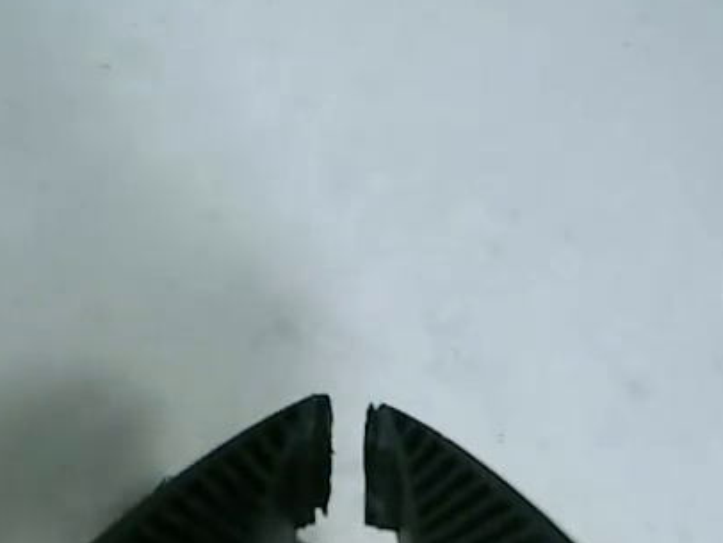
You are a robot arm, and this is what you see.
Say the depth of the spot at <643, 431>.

19.7 cm

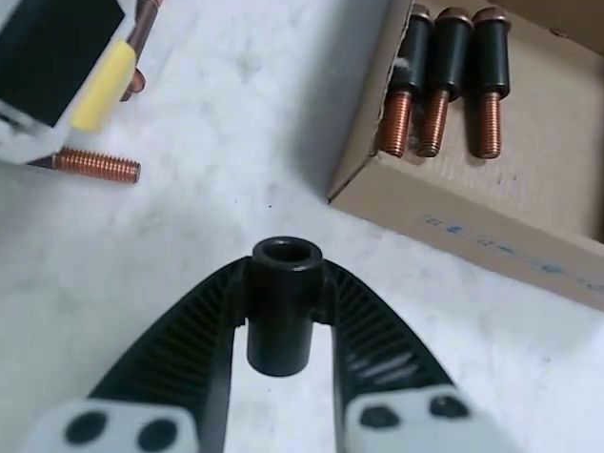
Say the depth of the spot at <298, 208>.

18.5 cm

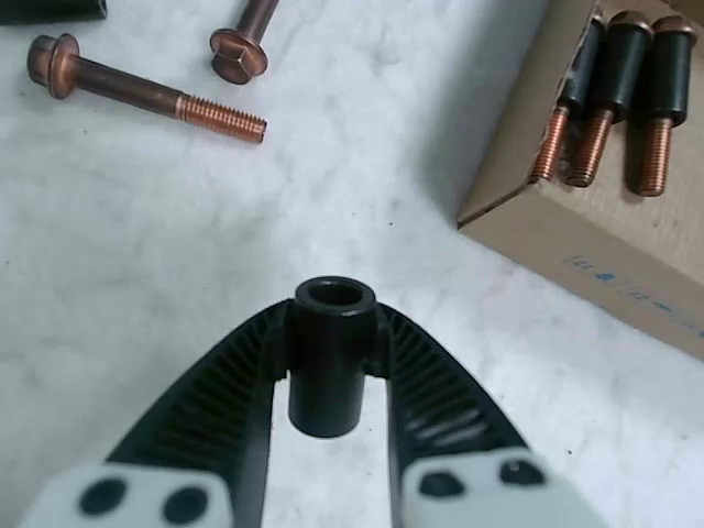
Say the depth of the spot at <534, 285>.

18.6 cm

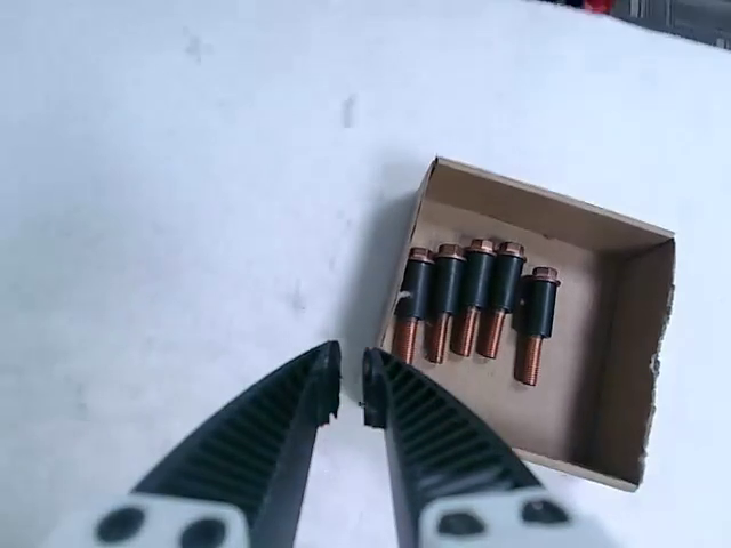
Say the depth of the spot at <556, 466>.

27.1 cm

